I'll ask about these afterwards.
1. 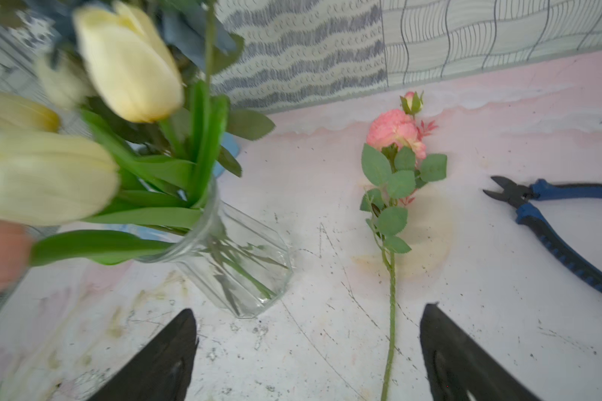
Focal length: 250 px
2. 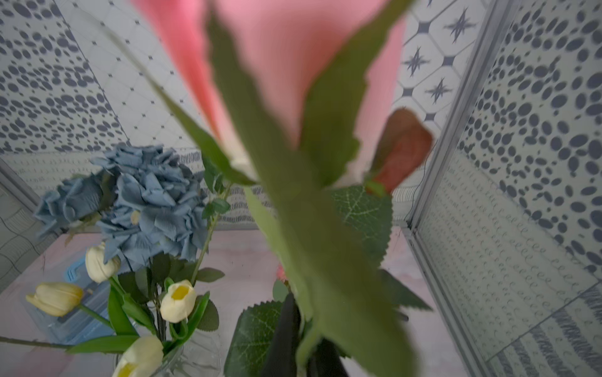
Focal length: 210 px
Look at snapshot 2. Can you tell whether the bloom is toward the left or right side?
left
